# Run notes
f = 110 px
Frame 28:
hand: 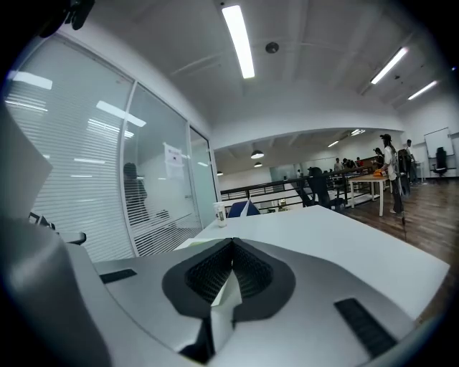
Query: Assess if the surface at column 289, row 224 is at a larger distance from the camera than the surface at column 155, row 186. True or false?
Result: False.
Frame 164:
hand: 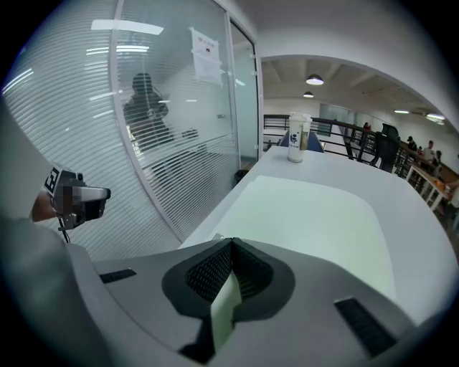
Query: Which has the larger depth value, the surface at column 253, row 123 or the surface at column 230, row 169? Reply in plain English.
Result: The surface at column 253, row 123, it's more distant.
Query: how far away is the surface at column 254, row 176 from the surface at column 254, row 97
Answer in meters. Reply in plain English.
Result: My estimate is 1.90 m.
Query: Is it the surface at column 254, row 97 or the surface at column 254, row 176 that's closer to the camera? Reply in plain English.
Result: It's the surface at column 254, row 176.
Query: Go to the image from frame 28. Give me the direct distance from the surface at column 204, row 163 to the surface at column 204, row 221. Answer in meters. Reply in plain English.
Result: The distance is about 1.16 m.
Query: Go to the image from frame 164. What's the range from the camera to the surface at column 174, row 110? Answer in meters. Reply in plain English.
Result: Close to 0.55 m.
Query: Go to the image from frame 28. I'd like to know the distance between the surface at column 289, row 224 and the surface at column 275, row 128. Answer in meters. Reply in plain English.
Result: It comes to 2.37 m.
